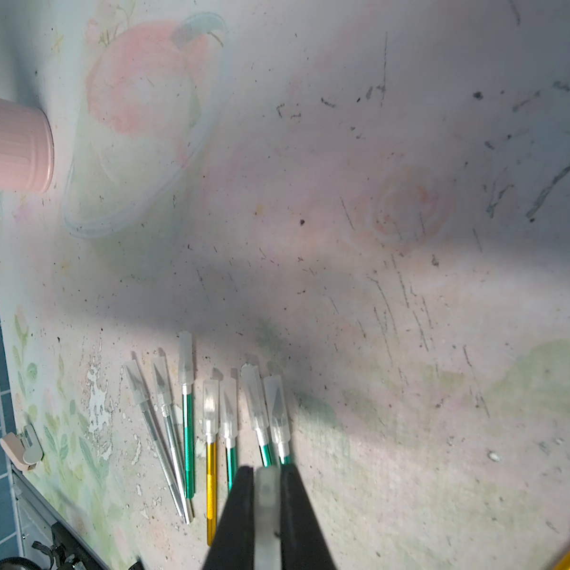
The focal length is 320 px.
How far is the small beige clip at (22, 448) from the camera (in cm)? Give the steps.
True size: about 5.9 cm
Edge pixels: (16, 434), (32, 468)
Apparent size = sqrt((32 - 16)^2 + (468 - 434)^2) = 38 px
Depth = focal length * true size / apparent size = 320 * 5.9 / 38 = 49.7 cm
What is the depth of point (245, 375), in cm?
22.5
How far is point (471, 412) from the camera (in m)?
0.152
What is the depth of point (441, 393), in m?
0.158
